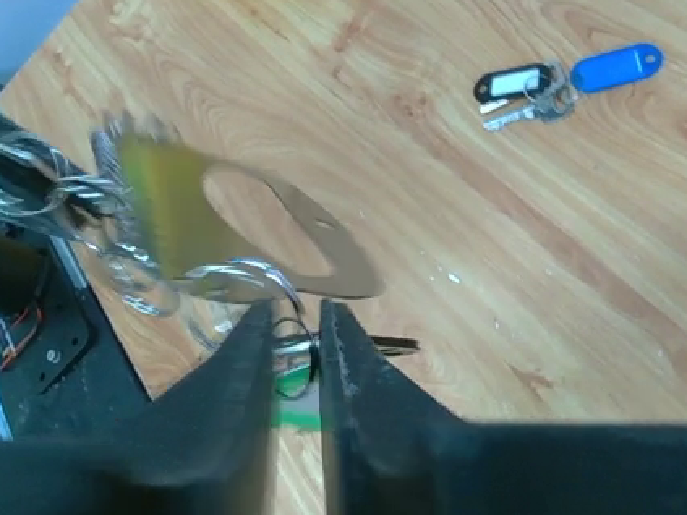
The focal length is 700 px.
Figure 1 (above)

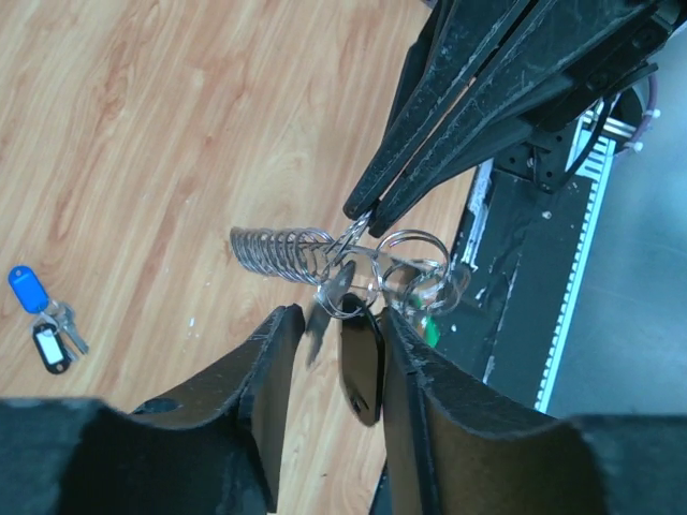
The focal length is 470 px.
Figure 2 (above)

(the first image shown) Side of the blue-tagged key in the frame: right.
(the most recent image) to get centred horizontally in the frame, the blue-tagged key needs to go right.
